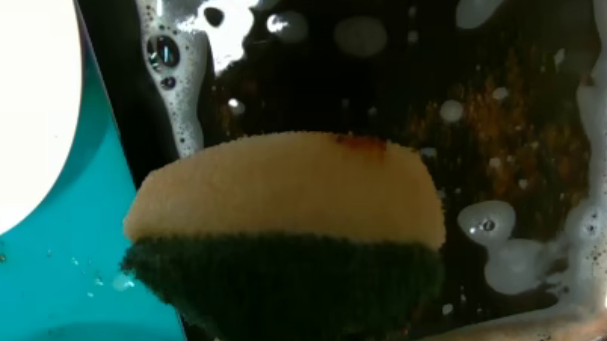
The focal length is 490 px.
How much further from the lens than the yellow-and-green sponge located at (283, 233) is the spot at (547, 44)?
about 102mm
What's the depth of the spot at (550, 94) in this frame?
about 184mm
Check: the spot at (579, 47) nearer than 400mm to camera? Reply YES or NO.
YES
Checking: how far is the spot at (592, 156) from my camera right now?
about 191mm
